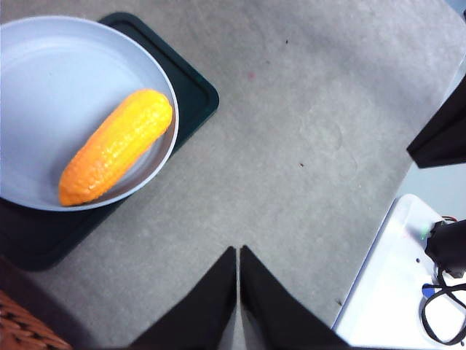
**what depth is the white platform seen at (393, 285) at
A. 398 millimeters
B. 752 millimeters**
A

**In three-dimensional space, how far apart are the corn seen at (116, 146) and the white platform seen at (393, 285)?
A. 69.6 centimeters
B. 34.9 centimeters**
B

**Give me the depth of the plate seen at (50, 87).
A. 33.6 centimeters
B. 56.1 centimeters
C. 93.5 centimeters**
A

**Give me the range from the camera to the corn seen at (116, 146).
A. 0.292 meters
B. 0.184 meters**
A

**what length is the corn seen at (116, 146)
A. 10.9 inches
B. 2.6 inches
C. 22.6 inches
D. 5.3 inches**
D

